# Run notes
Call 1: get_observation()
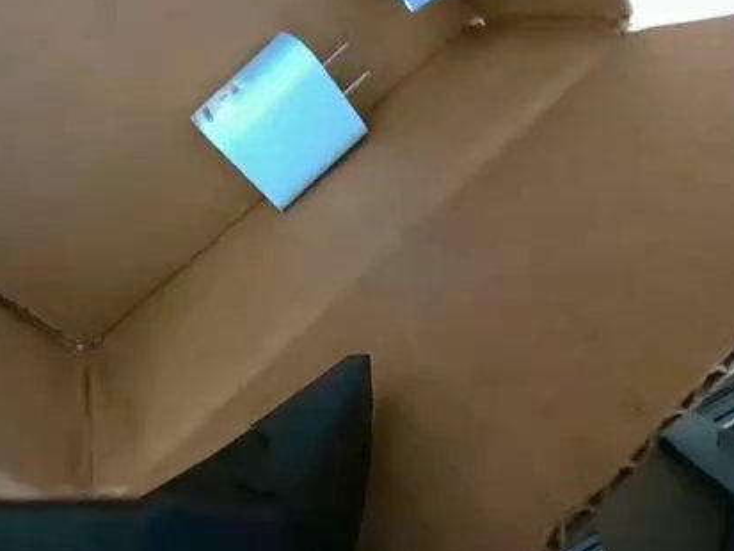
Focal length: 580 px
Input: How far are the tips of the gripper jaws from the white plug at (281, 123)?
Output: 0.125 metres.
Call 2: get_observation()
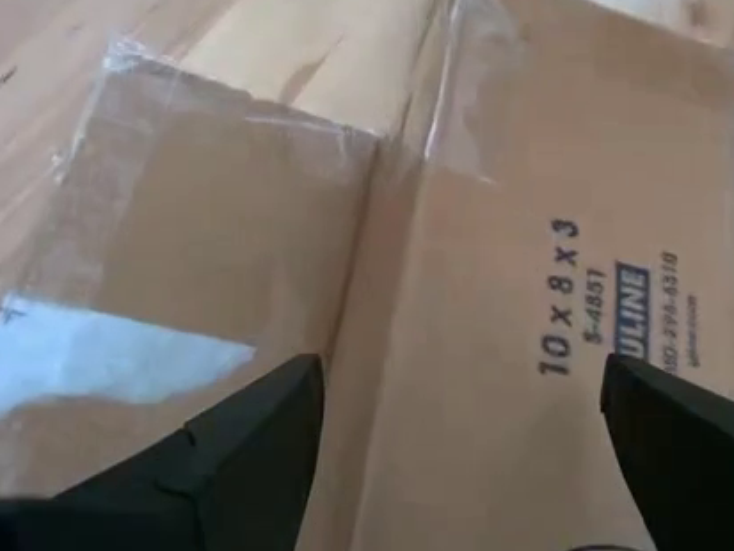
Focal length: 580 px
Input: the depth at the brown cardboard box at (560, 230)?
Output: Estimated at 0.134 metres.
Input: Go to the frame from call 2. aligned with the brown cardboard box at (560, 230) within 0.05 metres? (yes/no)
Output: yes
